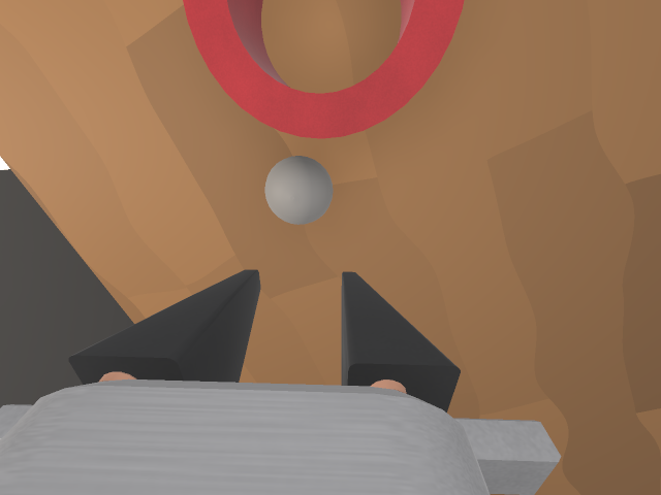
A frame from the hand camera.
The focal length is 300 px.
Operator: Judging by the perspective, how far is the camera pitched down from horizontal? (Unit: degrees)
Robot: 68°.
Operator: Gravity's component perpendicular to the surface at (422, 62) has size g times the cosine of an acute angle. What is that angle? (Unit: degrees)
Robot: 0°.
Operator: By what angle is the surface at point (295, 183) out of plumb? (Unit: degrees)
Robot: 66°.
